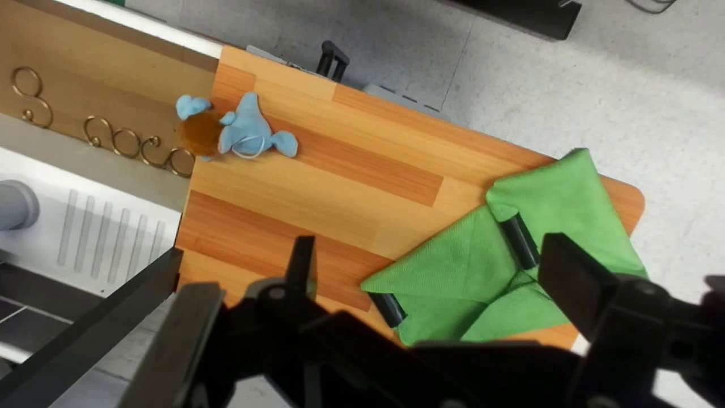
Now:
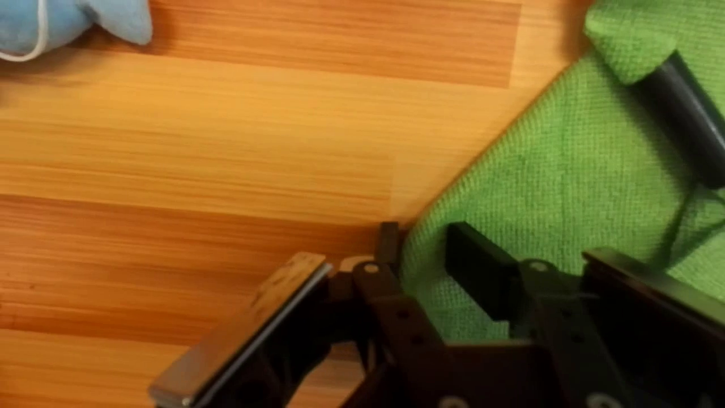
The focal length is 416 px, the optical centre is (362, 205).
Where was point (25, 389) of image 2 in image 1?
[196, 278]
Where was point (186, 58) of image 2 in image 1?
[304, 163]
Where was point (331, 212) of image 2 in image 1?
[347, 238]
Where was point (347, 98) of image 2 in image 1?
[366, 195]
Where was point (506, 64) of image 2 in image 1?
[433, 199]
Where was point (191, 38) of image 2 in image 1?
[308, 156]
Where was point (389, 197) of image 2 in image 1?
[373, 238]
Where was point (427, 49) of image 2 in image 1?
[403, 185]
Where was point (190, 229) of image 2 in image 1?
[287, 230]
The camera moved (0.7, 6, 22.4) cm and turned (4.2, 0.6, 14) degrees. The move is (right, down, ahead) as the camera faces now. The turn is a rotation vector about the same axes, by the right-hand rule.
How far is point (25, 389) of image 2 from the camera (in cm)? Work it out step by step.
In image 1: (196, 278)
Lens distortion: small
Corrected for the turn = (196, 278) rotated by (-4.2, -0.6, -14) degrees = (215, 350)
Parallax in x = 215 - 25 = 190 px
Pixels from centre = 215 - 362 = -147 px
Depth = (focal length * move right - pixels from centre * move ahead) / parallax = (416 * 0.7 - (-147) * 22.4) / 190 = (291.2 - (-3292.8)) / 190 = 3584 / 190 = 18.9 cm
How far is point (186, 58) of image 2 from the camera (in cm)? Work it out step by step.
In image 1: (304, 163)
Lens distortion: small
Corrected for the turn = (304, 163) rotated by (-4.2, -0.6, -14) degrees = (295, 209)
Parallax in y = 209 - 58 = 151 px
Pixels from centre = 209 - 205 = 4 px
Depth = (focal length * move down - pixels from centre * move ahead) / parallax = (416 * 6 - 4 * 22.4) / 151 = (2496 - 89.6) / 151 = 2406.4 / 151 = 15.9 cm
